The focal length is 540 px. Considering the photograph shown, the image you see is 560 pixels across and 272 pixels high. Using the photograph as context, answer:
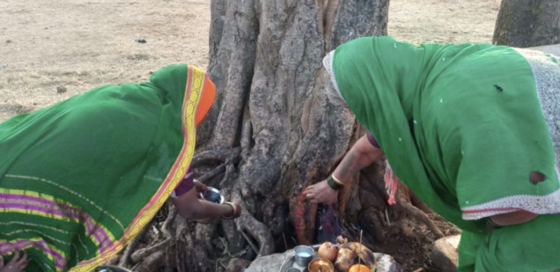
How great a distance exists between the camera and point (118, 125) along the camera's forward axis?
2046 millimetres

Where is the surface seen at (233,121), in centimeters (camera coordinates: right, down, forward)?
(-31, -10, 355)

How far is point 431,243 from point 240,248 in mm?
1312

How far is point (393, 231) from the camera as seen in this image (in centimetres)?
372

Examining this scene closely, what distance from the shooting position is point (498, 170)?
158 centimetres

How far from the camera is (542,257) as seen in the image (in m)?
1.80

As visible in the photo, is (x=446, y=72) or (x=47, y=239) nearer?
(x=446, y=72)

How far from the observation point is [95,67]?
699 centimetres

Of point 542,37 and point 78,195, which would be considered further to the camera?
point 542,37

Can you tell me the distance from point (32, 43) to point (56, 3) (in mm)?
3249

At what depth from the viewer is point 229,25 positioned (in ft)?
11.3

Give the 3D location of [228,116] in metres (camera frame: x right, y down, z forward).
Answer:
(-0.34, -0.13, 3.54)

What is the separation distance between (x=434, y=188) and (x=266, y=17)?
1.60 meters

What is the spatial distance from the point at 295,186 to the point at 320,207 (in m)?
0.20

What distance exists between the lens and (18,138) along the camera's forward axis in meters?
2.03

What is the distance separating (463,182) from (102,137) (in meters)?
1.29

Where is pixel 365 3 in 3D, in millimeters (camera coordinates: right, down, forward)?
(490, -759, 3073)

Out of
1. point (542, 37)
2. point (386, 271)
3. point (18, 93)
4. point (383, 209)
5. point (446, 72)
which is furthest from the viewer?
point (18, 93)

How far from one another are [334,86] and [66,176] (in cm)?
107

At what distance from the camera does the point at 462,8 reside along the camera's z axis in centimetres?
1045

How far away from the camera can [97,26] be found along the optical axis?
9102 mm

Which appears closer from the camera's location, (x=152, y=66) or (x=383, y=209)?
(x=383, y=209)

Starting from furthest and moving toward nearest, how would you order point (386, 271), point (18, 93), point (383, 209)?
point (18, 93), point (383, 209), point (386, 271)
